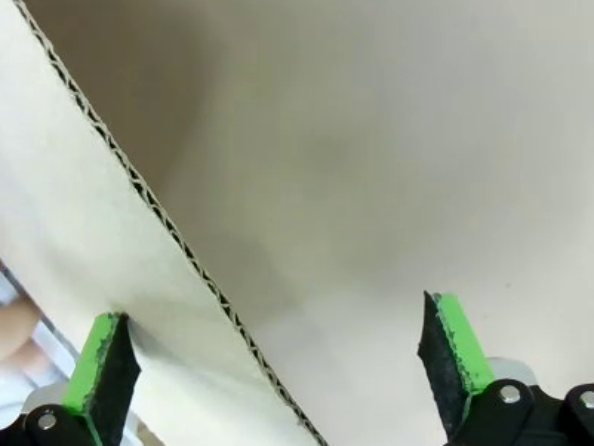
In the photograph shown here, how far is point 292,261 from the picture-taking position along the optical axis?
1.023 ft

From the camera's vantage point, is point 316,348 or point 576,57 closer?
point 576,57

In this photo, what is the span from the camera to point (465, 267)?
319 millimetres

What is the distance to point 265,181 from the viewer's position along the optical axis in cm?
28.9

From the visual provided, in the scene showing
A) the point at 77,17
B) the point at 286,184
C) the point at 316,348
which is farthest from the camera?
the point at 316,348

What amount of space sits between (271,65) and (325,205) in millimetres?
82

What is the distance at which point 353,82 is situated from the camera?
0.266m

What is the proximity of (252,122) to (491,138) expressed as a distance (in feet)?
0.425

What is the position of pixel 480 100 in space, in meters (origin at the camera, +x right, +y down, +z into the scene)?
(0.098, -0.064, 0.272)

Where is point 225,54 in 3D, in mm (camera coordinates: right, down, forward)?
(-35, -83, 257)

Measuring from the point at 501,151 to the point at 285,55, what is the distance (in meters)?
0.130

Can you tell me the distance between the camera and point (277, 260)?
12.24 inches

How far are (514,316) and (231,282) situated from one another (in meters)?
0.187

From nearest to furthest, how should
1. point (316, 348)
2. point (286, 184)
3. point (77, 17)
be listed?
point (77, 17) → point (286, 184) → point (316, 348)

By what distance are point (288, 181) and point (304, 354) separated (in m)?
0.121

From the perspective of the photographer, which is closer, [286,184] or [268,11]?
[268,11]

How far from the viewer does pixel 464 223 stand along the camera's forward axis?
1.000 feet

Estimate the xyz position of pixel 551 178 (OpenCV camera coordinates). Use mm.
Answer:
(150, -24, 294)

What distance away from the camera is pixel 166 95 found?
265 millimetres

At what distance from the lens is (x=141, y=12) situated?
24.5cm

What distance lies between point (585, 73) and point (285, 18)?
16.9 centimetres

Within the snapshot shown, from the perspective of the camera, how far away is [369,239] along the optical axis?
0.307 meters
